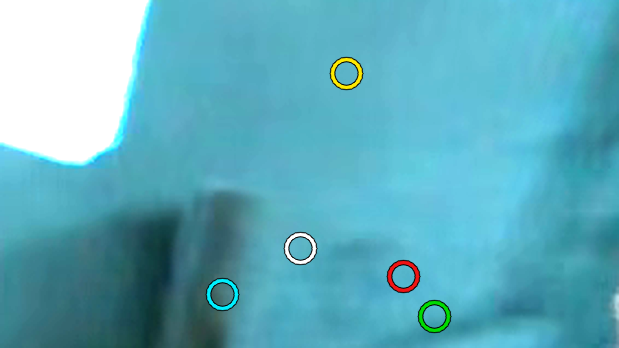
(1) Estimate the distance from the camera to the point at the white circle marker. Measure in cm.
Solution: 24.7 centimetres
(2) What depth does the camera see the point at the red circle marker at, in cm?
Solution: 25.6 centimetres
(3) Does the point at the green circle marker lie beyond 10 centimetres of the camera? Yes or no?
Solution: Yes
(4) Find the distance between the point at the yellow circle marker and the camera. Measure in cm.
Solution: 27.3 centimetres
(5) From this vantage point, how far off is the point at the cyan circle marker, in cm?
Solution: 23.7 centimetres
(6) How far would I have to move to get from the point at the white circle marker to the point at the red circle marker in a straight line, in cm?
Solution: 3.9 centimetres
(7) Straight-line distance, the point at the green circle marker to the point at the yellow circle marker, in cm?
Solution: 9.4 centimetres
